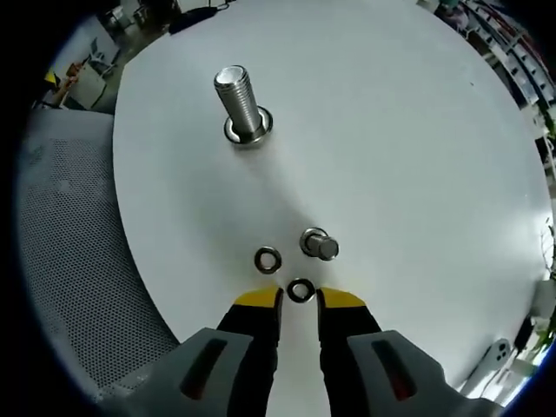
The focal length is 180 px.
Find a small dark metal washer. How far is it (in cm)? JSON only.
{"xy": [265, 269], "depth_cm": 12.5}
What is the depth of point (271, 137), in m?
0.138
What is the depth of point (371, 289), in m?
0.122
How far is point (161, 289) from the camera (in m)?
0.122
